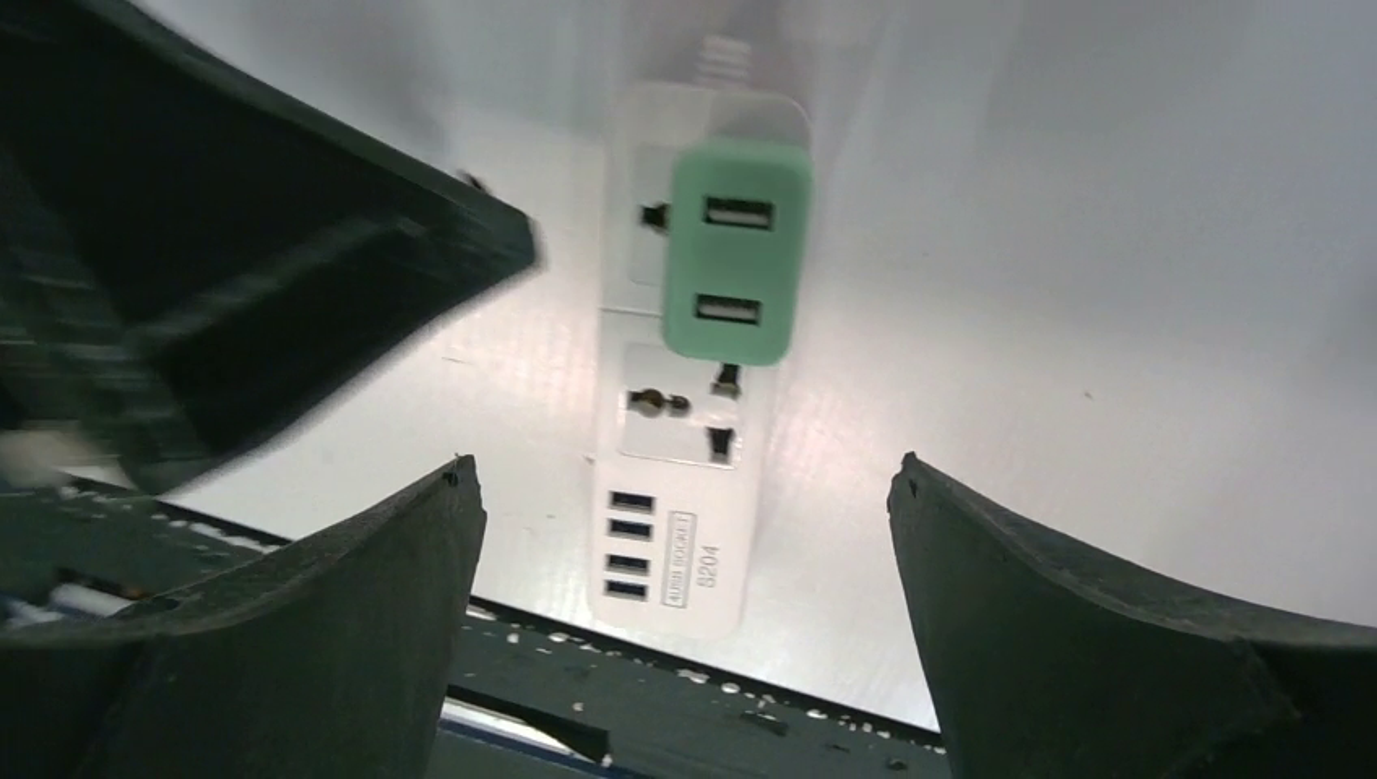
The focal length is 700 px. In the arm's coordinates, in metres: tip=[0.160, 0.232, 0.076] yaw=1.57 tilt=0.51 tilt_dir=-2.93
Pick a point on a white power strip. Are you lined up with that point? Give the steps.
White power strip: pixel (681, 455)
Where the gripper would land: (706, 390)
Error right in the image ≈ -0.007 m
Error up in the image ≈ -0.020 m
Image right, in the arm's axes = (cos(yaw), sin(yaw)) = (cos(1.57), sin(1.57)) = (0.001, 1.000)
Image up, in the arm's axes = (-sin(yaw), cos(yaw)) = (-1.000, 0.001)
Move = error right × image right + error up × image up = -0.007 × (0.001, 1.000) + (-0.020) × (-1.000, 0.001) = (0.020, -0.007) m
New position = tip + move = (0.160, 0.232) + (0.020, -0.007) = (0.180, 0.225) m
Length of the move = √(0.020² + (-0.007)²) = 0.021 m
Lined up (within 0.02 m)? 0.021 ≥ 0.02, so no
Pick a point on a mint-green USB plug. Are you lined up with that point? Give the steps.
Mint-green USB plug: pixel (733, 223)
Where the gripper would land: (706, 390)
Error right in the image ≈ 0.009 m
Error up in the image ≈ 0.051 m
Image right, in the arm's axes = (cos(yaw), sin(yaw)) = (cos(1.57), sin(1.57)) = (0.001, 1.000)
Image up, in the arm's axes = (-sin(yaw), cos(yaw)) = (-1.000, 0.001)
Move = error right × image right + error up × image up = 0.009 × (0.001, 1.000) + 0.051 × (-1.000, 0.001) = (-0.051, 0.009) m
New position = tip + move = (0.160, 0.232) + (-0.051, 0.009) = (0.109, 0.241) m
Length of the move = √((-0.051)² + 0.009²) = 0.052 m
Lined up (within 0.02 m)? 0.052 ≥ 0.02, so no
